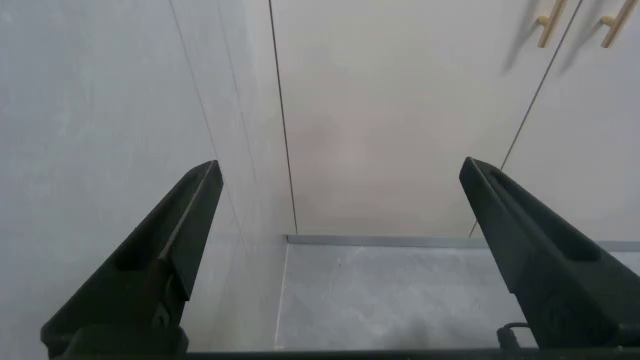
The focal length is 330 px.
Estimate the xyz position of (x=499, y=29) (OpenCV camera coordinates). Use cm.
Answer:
(24.0, -20.5, 42.5)

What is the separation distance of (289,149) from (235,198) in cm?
22.5

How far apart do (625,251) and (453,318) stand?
538 millimetres

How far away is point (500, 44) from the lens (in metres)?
0.439

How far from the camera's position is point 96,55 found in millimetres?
156

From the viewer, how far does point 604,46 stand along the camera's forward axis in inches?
17.10

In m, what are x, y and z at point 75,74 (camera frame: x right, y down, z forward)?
(-0.109, -0.049, 0.144)

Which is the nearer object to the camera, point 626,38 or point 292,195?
point 626,38

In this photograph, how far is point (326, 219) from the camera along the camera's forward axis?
0.711 meters

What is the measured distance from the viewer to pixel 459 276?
0.787m

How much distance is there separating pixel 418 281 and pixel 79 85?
776 mm

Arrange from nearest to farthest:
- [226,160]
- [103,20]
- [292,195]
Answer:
[103,20], [226,160], [292,195]

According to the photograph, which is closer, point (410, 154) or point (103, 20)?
point (103, 20)

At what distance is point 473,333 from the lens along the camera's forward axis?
0.693 m

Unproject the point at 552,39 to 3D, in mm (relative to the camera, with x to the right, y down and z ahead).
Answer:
(322, -199, 439)

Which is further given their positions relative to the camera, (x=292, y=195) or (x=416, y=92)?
(x=292, y=195)

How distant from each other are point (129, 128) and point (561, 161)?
69.6 centimetres

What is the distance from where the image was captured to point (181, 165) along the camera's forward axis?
0.244 m

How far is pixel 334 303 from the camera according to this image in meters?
0.742

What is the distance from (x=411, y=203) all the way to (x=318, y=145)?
24.2 centimetres

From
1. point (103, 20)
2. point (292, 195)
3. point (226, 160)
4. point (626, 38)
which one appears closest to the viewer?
point (103, 20)

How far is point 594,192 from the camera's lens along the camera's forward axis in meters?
0.652
